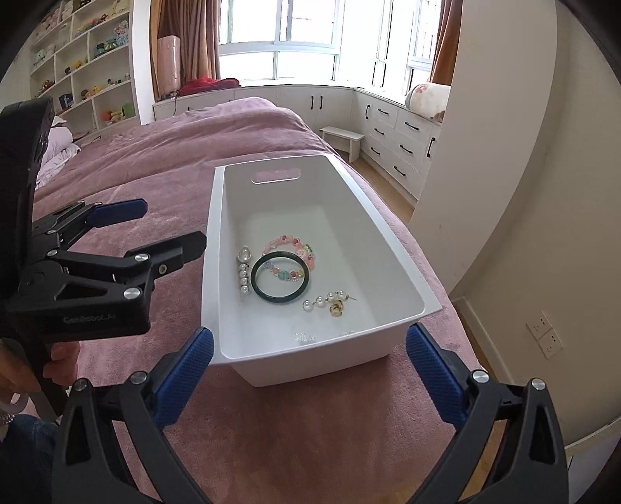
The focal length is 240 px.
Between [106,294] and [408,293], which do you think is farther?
[408,293]

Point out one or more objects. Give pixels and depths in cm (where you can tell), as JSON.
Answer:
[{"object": "cream curved wall", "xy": [505, 194], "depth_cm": 52.0}, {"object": "dark green bangle", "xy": [280, 276]}, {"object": "white bin", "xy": [217, 233], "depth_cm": 22.1}, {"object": "pink beaded bracelet", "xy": [289, 244]}, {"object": "silver drop", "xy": [245, 268], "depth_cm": 31.5}, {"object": "small step stool", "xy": [345, 135], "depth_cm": 180.6}]

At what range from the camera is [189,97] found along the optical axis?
55.28 inches

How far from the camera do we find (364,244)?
27.1 centimetres

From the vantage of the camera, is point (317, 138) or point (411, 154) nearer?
point (317, 138)

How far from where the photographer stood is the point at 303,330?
264 millimetres

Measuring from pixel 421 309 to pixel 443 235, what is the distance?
806 millimetres

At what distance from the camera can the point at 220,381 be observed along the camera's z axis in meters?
0.207

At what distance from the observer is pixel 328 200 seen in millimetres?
376

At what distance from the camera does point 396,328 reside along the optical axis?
16.7 cm

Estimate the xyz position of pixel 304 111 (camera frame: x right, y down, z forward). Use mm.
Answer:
(-56, -1283, 1805)

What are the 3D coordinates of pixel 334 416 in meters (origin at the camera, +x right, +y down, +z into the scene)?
(0.023, 0.149, 0.188)

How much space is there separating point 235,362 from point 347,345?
79 millimetres

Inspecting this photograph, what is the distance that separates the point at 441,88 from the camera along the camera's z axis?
0.912 metres

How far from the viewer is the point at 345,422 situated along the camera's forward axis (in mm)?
183

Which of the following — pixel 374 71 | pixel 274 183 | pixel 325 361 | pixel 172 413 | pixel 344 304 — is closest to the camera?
pixel 172 413

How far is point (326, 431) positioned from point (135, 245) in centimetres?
40.2

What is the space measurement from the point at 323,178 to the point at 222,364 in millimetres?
316
